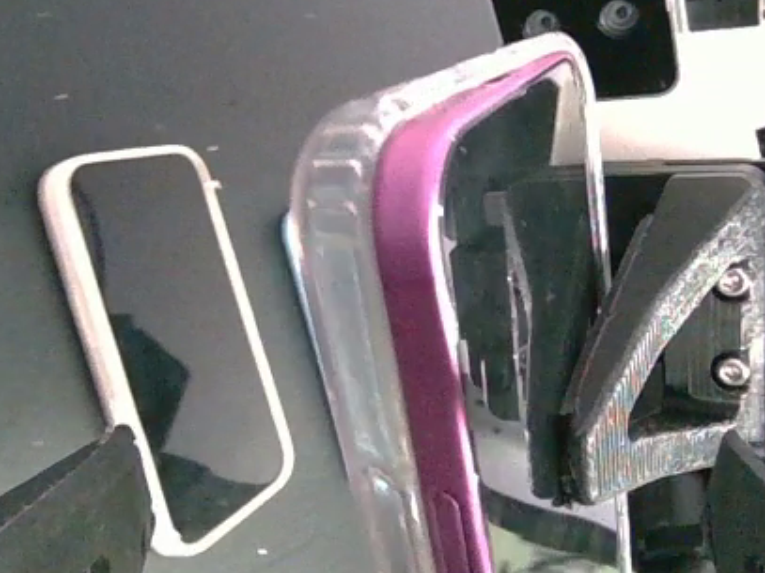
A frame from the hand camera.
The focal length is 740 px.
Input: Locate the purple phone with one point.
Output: <425, 314>
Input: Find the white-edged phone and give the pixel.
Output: <168, 335>
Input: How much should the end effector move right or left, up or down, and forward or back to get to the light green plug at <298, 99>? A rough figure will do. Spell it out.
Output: not visible
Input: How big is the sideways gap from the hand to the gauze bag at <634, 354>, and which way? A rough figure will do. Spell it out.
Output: no gauze bag in this image
